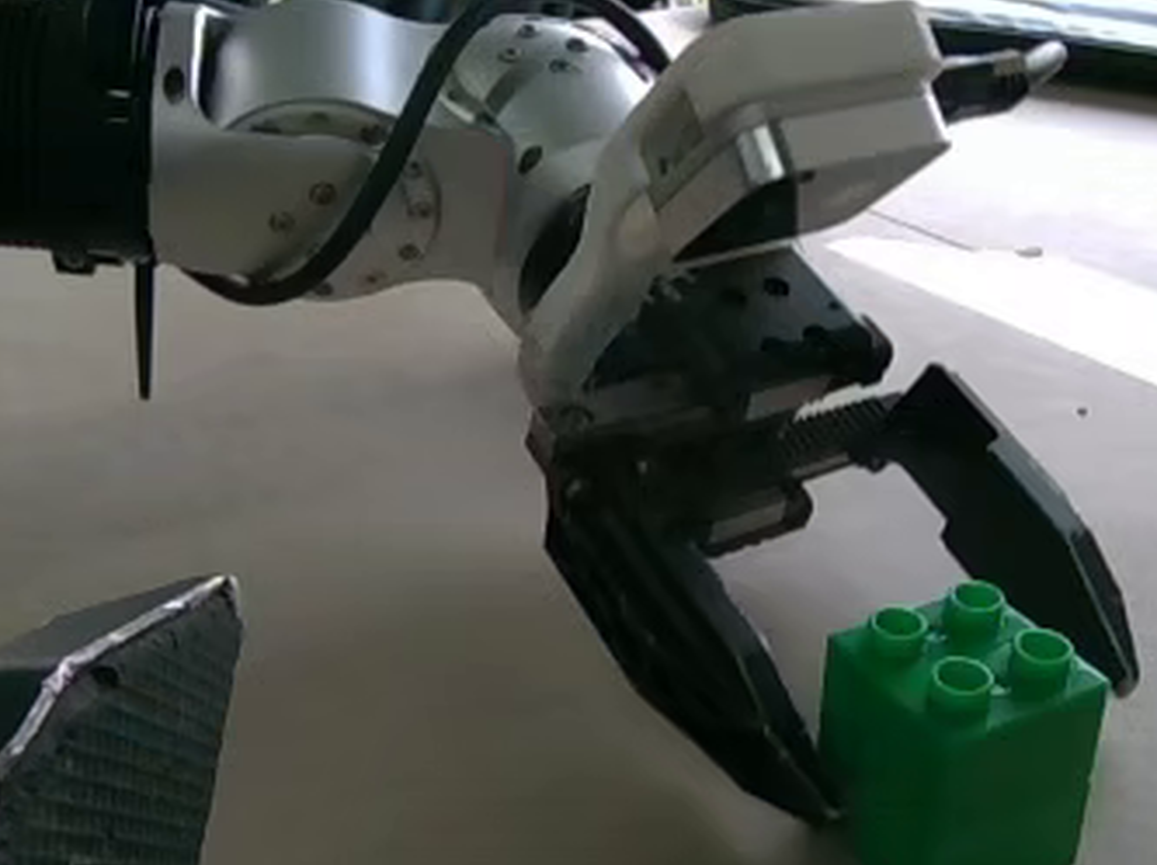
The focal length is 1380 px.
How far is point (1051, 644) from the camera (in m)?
0.216
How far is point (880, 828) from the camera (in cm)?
22.2
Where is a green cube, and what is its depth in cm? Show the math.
Position in the image: (960, 713)
Edges: (841, 788), (1106, 704)
Size in pixels = √((1106 - 841)² + (788 - 704)²) = 278 px
Physical size ≈ 4.4 cm
Distance = focal length · physical size / size in pixels = 1380 · 4.4 / 278 = 21.8 cm
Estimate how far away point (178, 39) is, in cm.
29.7
